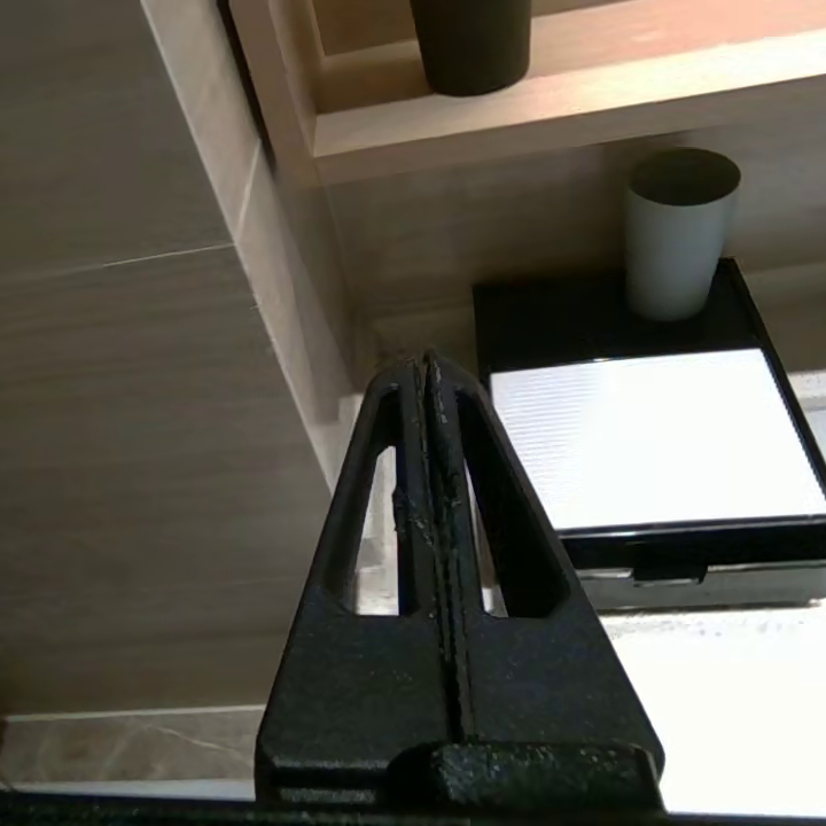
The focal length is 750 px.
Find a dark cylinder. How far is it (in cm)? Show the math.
Position in the image: (459, 59)
Endpoints: (420, 48), (529, 48)
Size in pixels = 529 - 420 = 109 px
Physical size ~ 6.2 cm
Depth = focal length * physical size / size in pixels = 750 * 6.2 / 109 = 42.7 cm
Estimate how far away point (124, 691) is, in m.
0.757
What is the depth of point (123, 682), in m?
0.742
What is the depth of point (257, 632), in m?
0.654
